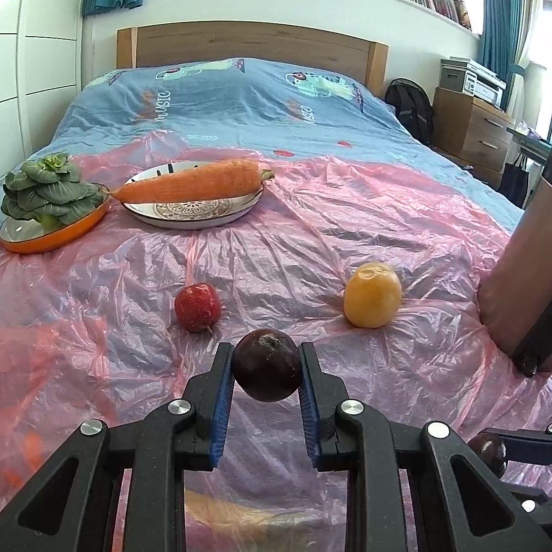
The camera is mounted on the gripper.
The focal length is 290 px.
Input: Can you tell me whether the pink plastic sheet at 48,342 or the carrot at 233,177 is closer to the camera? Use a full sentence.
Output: Checking the pink plastic sheet at 48,342 against the carrot at 233,177, the one with less depth is the pink plastic sheet.
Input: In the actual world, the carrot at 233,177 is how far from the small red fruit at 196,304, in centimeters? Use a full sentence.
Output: The small red fruit at 196,304 lies at a distance from the carrot at 233,177 of about 20.5 cm.
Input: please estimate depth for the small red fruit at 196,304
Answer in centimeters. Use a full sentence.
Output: The depth of the small red fruit at 196,304 is 19.9 cm.
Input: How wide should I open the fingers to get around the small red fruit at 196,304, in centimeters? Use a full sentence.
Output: Measured across, the small red fruit at 196,304 comes to 3.2 cm.
